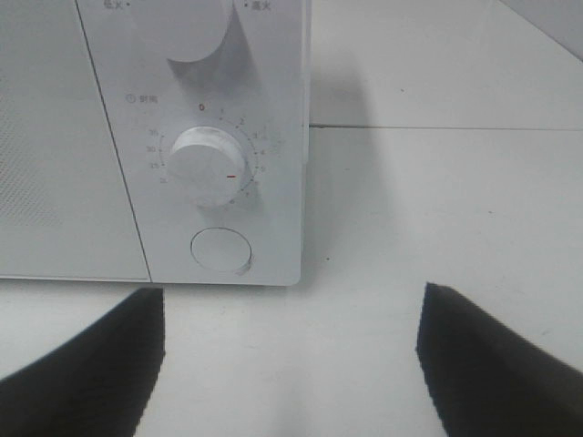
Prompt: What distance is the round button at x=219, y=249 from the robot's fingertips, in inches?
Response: About 6.0 in.

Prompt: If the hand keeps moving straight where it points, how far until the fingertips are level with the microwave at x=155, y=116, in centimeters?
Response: 11.9 cm forward.

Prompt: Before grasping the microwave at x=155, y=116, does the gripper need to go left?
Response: Yes

